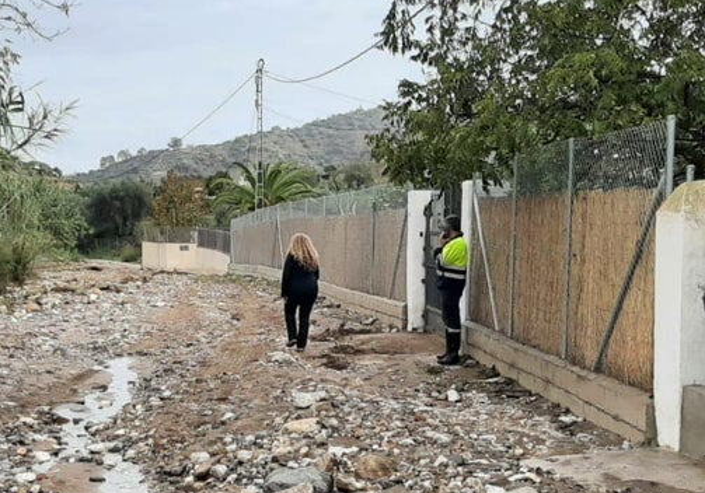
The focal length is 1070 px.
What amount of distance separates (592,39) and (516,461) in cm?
678

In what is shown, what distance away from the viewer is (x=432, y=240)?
15.7 m

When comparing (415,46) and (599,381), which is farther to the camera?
(415,46)

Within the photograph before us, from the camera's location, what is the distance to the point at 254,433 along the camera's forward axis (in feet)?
28.2

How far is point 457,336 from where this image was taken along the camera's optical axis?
483 inches

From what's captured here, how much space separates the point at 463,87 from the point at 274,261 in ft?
61.1

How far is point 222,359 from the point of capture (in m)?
13.1

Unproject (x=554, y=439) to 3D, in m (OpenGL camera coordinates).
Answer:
(1.55, -1.49, -8.29)

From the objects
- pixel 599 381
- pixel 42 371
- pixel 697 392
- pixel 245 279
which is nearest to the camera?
pixel 697 392

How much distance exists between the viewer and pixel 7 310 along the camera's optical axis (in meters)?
19.2

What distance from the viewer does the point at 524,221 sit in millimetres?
11306

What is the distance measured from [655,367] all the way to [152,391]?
5699 millimetres

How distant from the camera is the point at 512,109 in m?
12.5

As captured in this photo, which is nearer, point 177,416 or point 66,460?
point 66,460

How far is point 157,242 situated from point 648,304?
39326mm

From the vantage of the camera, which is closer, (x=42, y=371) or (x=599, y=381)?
(x=599, y=381)

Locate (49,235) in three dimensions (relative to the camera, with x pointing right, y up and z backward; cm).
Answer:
(-698, 24, -2416)

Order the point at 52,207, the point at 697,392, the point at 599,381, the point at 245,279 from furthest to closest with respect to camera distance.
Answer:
1. the point at 245,279
2. the point at 52,207
3. the point at 599,381
4. the point at 697,392

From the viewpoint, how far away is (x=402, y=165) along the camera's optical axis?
1456 centimetres

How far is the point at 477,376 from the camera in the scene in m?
11.5

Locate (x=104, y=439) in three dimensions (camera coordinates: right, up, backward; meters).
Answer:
(-2.16, -1.68, -9.07)

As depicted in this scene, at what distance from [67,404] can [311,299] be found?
3514mm

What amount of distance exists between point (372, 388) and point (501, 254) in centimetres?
253
